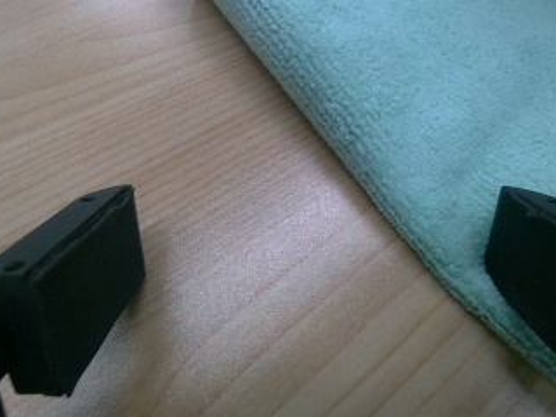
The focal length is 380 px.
The z-distance from the camera to the cloth seen at (478,96) is 10.4 cm.
The point at (181,268) lies at roughly 9.8 cm from the camera.
The estimated depth of the point at (259,117) from the camera is 11.8 cm.
The distance from the camera to the point at (28,96) is 12.1 cm.
